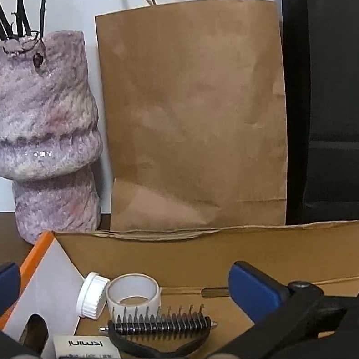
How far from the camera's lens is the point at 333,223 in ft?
0.92

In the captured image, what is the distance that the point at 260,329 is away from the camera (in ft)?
0.25

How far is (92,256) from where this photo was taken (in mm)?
287

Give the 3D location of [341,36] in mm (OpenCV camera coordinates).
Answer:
(158, -133, 276)

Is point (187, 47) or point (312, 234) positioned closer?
point (312, 234)

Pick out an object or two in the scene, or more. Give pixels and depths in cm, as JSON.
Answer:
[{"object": "tape roll", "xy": [133, 289], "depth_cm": 28.1}, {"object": "grooming rake", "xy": [159, 328], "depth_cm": 23.7}, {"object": "cardboard box", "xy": [217, 242], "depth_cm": 28.4}]

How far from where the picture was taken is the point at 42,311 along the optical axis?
0.721 feet

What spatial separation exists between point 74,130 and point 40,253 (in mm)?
139

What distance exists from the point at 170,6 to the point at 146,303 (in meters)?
0.29

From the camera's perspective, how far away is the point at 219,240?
0.28 metres

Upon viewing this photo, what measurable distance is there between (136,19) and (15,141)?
7.25 inches

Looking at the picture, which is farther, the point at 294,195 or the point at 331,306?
the point at 294,195

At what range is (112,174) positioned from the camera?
0.44 meters

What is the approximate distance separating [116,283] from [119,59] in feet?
0.78

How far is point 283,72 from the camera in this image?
0.34m

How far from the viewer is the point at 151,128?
36.9 centimetres

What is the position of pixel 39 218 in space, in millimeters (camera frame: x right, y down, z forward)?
(-157, 44, 358)

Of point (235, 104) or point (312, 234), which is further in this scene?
point (235, 104)
